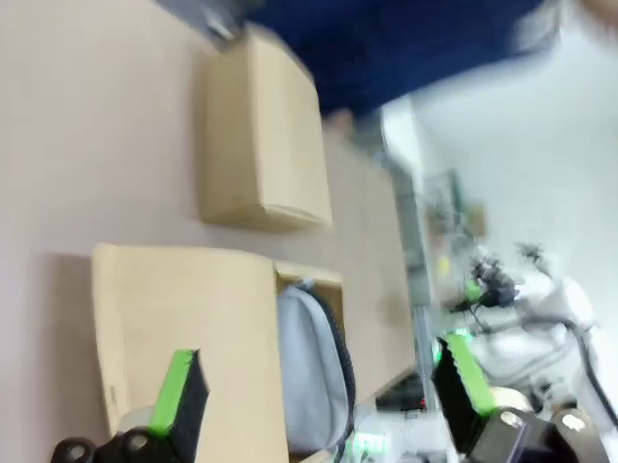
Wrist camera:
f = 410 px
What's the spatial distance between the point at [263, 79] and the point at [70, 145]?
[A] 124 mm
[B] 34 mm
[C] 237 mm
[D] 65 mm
C
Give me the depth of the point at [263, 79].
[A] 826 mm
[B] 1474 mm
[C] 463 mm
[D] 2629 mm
C
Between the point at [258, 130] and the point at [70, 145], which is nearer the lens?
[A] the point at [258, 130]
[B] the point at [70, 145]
B
